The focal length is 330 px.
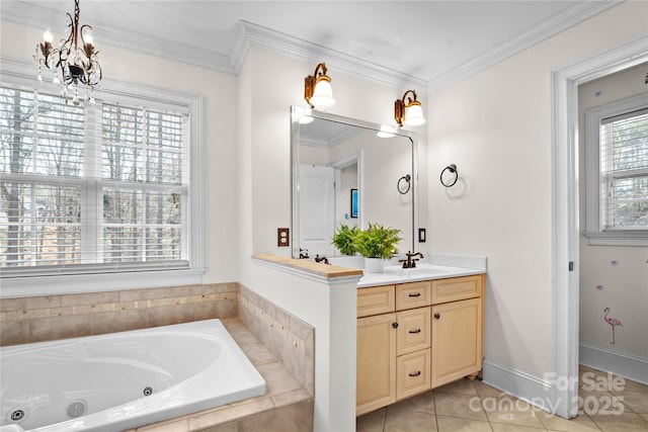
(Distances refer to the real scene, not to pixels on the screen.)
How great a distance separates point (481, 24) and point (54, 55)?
242cm

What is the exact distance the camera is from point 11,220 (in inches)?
75.8

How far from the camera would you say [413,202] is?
9.37 ft

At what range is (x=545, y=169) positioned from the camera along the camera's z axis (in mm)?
2092

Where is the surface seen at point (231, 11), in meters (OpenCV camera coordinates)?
(-0.56, -1.25, 2.00)

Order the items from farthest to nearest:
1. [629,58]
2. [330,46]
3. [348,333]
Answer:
[330,46]
[629,58]
[348,333]

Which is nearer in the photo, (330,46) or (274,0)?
(274,0)

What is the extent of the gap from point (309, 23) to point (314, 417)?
7.29 feet

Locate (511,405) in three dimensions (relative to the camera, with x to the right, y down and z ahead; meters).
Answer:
(1.21, 1.22, 2.11)

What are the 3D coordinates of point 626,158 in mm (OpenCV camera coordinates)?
(2387, -456, 2596)

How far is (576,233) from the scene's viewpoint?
201cm

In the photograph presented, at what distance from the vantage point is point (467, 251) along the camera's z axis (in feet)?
8.54

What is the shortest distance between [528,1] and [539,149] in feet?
2.85

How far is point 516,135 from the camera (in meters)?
2.26

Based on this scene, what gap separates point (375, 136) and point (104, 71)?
6.39 ft

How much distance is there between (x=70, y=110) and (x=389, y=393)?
2620 mm

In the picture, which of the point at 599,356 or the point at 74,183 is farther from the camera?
the point at 599,356

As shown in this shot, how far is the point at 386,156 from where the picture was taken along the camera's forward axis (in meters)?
2.72

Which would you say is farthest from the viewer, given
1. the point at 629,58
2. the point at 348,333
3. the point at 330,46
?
the point at 330,46

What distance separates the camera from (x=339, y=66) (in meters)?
2.51

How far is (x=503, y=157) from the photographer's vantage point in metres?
2.35

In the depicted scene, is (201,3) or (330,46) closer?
(201,3)

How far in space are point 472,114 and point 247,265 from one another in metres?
2.07
